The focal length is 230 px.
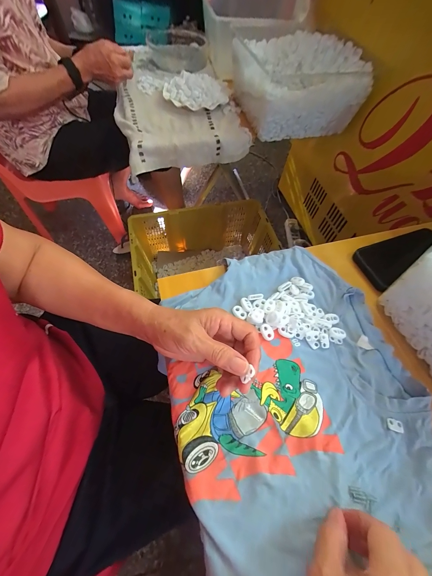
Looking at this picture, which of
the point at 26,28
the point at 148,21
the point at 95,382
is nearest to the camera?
the point at 95,382

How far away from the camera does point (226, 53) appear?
661 mm

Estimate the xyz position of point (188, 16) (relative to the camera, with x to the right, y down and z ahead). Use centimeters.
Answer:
(-17.9, -178.0, 151.5)

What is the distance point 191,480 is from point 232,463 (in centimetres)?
4.5

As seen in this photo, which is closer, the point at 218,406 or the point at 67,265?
the point at 218,406

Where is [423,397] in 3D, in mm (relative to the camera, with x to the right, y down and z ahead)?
(242, 128, 270)

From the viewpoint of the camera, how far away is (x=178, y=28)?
153.1 cm

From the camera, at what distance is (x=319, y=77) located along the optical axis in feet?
1.626

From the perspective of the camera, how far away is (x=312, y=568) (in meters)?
0.176

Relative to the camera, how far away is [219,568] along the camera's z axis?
0.680 feet

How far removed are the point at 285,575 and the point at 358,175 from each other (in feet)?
2.576

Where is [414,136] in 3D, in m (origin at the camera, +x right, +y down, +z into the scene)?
(0.426, -0.325, 0.496)

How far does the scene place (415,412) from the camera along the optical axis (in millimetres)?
268

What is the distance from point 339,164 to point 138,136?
0.577 meters

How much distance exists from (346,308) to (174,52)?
1.065 meters

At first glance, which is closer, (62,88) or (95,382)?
(95,382)

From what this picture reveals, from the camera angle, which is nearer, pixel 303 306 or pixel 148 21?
pixel 303 306

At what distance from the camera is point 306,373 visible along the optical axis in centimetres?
29.1

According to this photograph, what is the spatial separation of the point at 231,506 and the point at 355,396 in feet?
0.603

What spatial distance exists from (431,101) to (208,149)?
444 millimetres

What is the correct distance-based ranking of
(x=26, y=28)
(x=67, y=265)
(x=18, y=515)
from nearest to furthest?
(x=18, y=515) → (x=67, y=265) → (x=26, y=28)

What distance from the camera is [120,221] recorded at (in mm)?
951

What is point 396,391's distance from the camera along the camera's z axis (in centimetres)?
28.6
